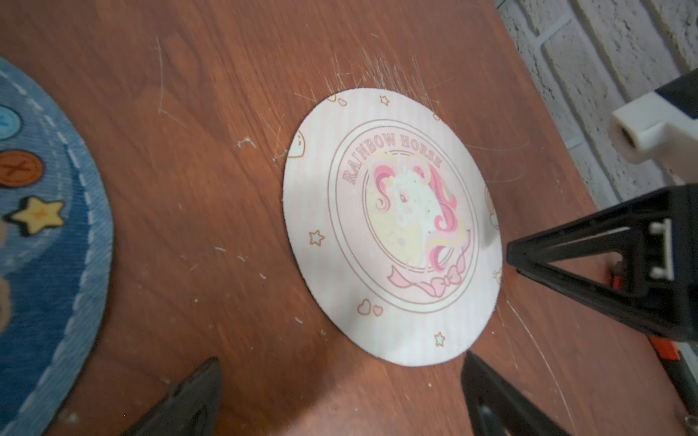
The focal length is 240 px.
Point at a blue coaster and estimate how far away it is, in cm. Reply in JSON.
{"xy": [56, 229], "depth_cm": 8.8}
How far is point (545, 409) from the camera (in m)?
0.18
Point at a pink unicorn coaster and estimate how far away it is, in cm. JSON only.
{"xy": [389, 209], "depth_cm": 15.9}
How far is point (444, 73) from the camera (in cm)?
23.4
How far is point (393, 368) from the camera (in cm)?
13.3
